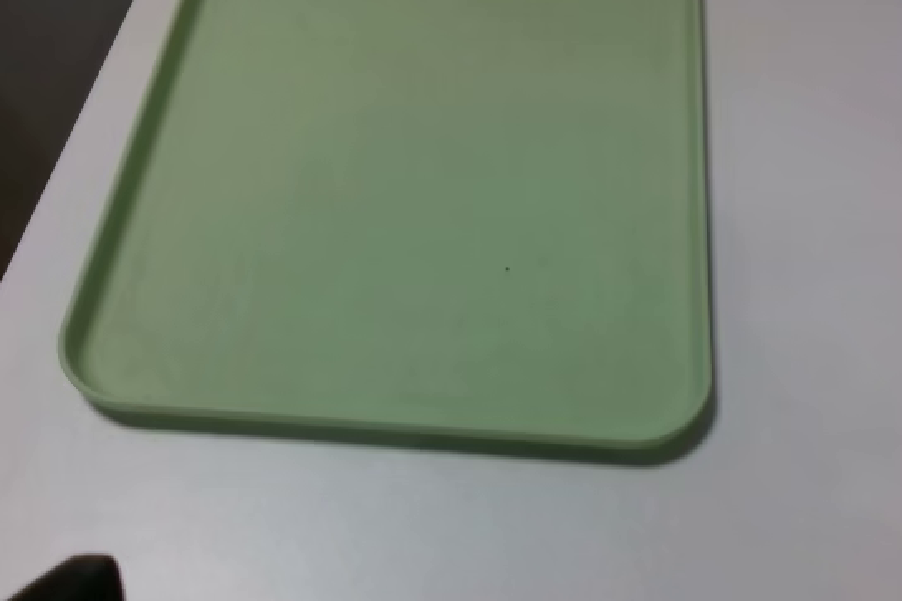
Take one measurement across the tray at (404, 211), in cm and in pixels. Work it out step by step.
Actual span ≈ 26.6 cm
Edges: (106, 208), (704, 208)
Apparent span = 704 - 106 = 598 px
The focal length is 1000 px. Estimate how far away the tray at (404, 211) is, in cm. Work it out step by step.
Depth = focal length * actual span / apparent span = 1000 * 26.6 / 598 = 44.5 cm
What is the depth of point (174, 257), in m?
0.444
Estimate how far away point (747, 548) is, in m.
0.371
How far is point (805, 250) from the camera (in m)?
0.446
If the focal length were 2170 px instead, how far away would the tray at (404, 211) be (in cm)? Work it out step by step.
Depth = focal length * actual span / apparent span = 2170 * 26.6 / 598 = 96.5 cm
